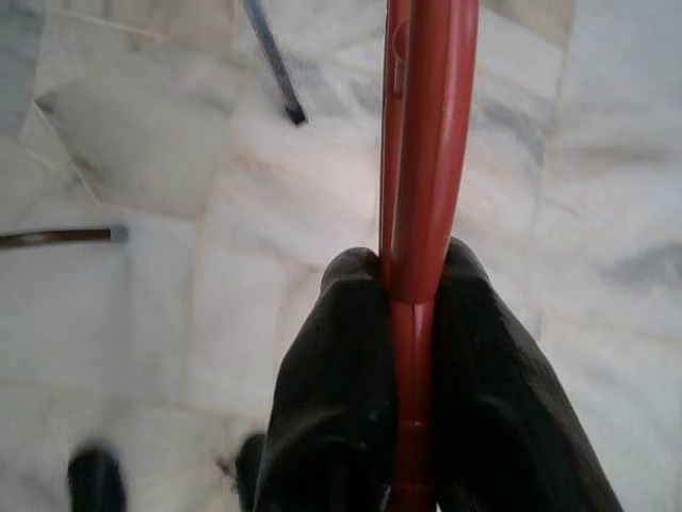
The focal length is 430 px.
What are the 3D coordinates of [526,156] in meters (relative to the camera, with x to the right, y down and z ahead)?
(0.336, -0.173, 0.783)

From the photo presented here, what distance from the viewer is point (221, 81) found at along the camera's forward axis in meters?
0.747

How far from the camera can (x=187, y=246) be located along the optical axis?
0.706m

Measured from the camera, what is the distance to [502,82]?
797 millimetres

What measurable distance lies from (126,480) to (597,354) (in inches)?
31.24

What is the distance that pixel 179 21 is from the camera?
76.3cm

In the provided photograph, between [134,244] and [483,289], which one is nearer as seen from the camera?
[483,289]

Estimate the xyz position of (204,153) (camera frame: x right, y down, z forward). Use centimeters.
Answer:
(-23.5, -16.6, 73.0)

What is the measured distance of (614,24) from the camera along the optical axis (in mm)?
846

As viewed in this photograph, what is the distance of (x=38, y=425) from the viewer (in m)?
0.652

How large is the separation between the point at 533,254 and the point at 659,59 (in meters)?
0.489

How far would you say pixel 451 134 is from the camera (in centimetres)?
6.1

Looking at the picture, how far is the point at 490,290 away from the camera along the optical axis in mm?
69

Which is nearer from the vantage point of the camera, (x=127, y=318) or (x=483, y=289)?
(x=483, y=289)

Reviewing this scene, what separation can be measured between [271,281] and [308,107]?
308 millimetres

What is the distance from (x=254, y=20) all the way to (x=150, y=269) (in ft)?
1.350

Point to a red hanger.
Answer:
[426,128]

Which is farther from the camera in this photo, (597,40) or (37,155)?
(597,40)
